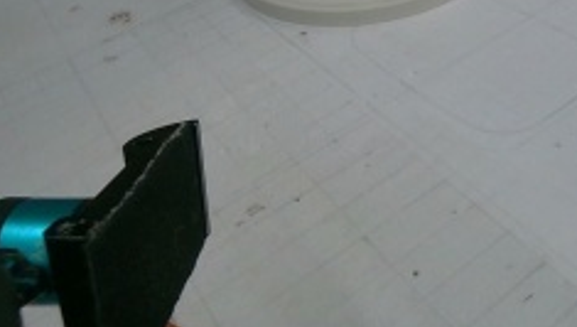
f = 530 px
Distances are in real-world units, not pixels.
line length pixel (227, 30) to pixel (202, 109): 8 centimetres
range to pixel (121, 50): 39 centimetres
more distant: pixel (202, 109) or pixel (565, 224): pixel (202, 109)
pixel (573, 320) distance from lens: 19 centimetres
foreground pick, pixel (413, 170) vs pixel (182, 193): pixel (182, 193)
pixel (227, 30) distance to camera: 37 centimetres
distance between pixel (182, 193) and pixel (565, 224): 18 centimetres
